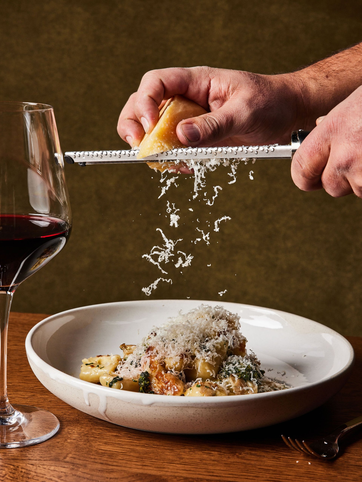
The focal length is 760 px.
Q: How far away does the microplane grater at <191, 152> sit from the point where this was shot? In cm, please. Just the number.
A: 64.8
